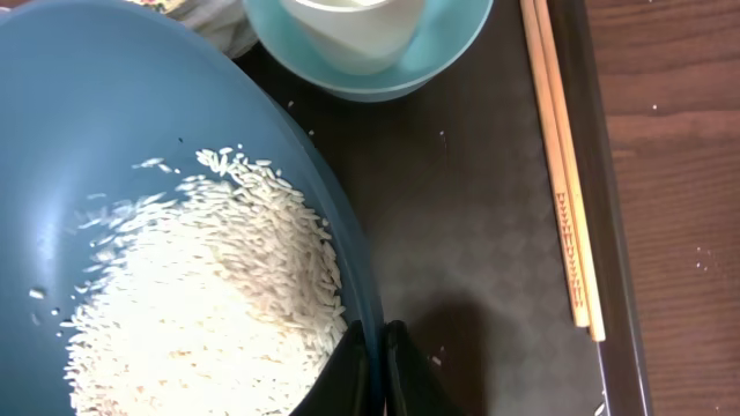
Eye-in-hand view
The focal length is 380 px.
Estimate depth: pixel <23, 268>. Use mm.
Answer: 148
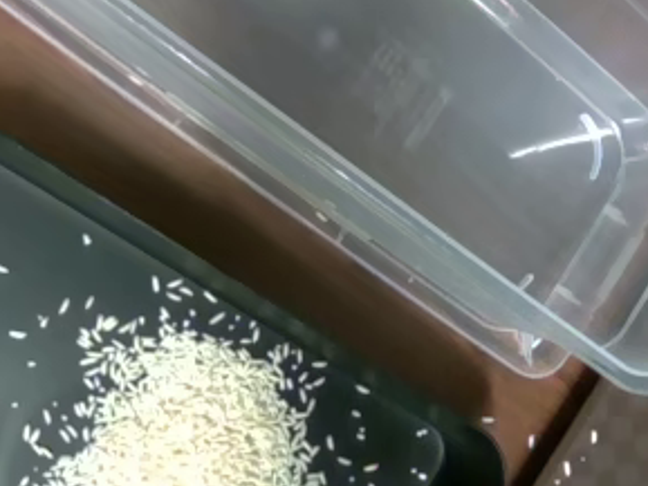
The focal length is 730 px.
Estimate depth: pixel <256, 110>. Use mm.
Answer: 220
